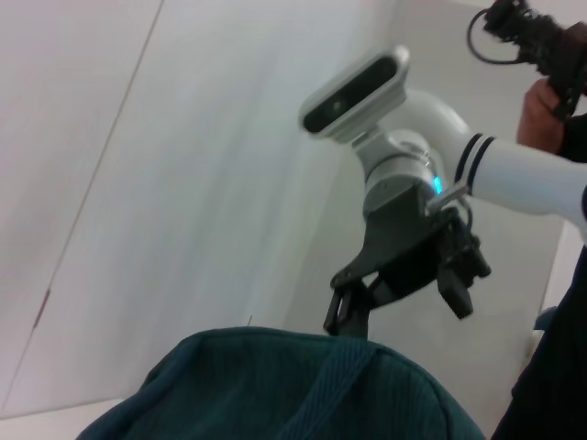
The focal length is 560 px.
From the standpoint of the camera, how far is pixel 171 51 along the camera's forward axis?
0.688 m

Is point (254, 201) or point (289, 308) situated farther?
point (289, 308)

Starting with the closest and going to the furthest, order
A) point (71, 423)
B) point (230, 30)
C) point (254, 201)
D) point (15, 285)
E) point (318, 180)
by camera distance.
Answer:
point (15, 285) → point (71, 423) → point (230, 30) → point (254, 201) → point (318, 180)

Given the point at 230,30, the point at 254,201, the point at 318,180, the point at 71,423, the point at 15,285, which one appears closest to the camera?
the point at 15,285

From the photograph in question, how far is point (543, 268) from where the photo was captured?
1597 millimetres

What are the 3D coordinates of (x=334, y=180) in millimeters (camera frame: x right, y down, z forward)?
(144, -133, 1727)

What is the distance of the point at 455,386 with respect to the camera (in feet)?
5.188

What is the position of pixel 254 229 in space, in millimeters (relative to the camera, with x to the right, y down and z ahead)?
(-70, 14, 1176)

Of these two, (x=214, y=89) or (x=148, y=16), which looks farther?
(x=214, y=89)

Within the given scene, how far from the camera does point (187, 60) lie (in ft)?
2.384

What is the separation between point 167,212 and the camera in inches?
31.58

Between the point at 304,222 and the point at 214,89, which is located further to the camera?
the point at 304,222

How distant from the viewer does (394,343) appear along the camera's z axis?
1.624 meters

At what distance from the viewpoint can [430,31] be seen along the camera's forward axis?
174.1 cm

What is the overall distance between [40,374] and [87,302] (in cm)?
9.5

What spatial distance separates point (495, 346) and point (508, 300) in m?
0.135

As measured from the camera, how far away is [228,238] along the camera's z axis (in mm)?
1057

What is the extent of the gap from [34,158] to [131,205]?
0.186 meters

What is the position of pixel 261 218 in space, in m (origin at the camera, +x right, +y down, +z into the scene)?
(-0.056, -0.009, 1.198)

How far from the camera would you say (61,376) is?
68.2cm

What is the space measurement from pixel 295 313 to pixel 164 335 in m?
0.801

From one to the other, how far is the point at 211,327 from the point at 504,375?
912mm

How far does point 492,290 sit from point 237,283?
32.30 inches
